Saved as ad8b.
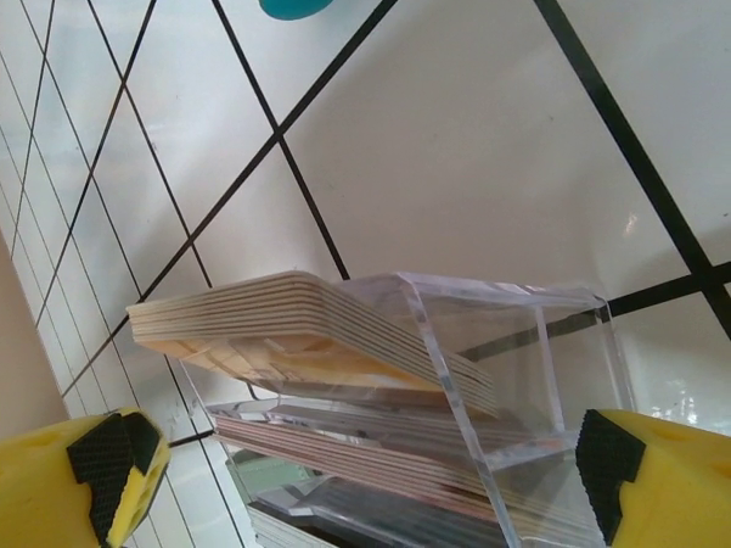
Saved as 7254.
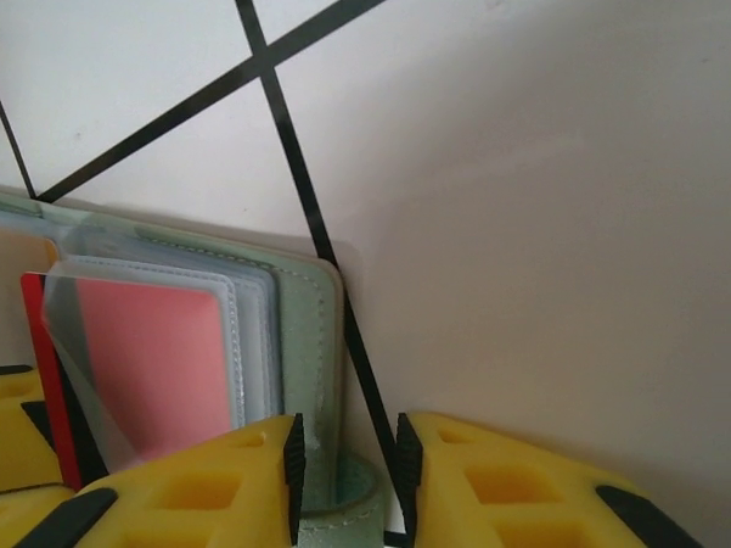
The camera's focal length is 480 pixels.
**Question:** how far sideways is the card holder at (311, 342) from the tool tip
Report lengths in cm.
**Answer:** 0.8 to the left

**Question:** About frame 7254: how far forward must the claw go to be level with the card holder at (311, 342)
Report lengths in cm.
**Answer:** 0.8

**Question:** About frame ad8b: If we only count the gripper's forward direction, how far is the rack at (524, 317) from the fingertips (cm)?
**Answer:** 3.6

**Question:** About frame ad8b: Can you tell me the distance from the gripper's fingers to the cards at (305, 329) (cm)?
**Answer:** 3.1

